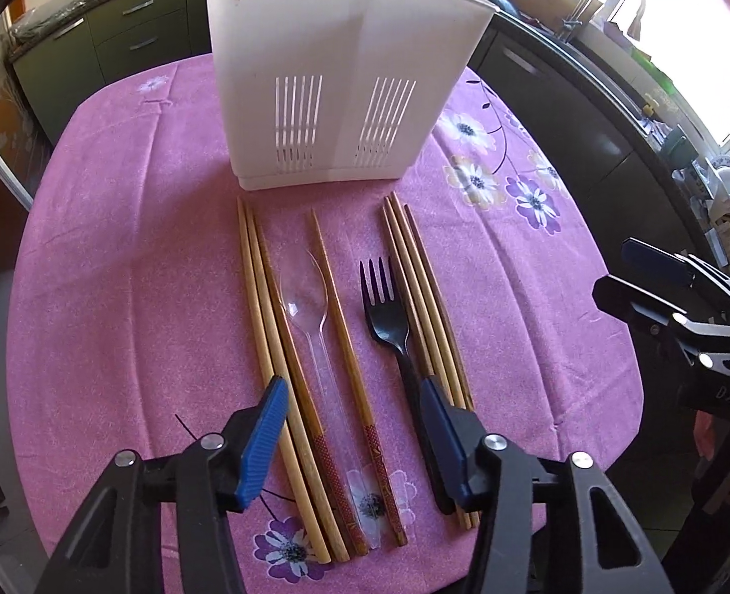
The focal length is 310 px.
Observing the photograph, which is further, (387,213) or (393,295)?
(387,213)

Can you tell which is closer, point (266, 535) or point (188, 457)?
point (188, 457)

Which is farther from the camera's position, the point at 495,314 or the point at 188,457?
the point at 495,314

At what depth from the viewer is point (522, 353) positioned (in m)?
0.202

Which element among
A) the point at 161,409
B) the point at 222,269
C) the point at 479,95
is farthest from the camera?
the point at 479,95

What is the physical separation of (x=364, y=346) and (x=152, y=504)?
143 mm

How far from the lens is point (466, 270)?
0.218 metres

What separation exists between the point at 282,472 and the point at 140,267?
0.523 ft

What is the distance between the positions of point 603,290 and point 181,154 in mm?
308

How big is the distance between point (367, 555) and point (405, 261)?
190 millimetres

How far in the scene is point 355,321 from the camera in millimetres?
185

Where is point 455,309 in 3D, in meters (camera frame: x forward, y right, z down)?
(0.204, 0.062, 0.008)

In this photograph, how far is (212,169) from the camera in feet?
0.672

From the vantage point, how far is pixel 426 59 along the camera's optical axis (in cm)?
12.5

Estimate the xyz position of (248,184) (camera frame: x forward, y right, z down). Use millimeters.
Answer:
(195, -81, -80)

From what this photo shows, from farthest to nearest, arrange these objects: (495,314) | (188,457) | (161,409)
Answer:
(495,314) → (161,409) → (188,457)

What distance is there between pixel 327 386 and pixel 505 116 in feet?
1.295

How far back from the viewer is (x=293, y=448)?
0.491 feet

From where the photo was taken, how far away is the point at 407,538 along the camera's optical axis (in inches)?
5.58

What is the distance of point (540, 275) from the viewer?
23.4cm

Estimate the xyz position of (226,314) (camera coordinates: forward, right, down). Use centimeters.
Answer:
(17.0, -8.2, 1.0)

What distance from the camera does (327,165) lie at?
0.649 ft

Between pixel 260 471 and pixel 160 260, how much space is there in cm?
16.3
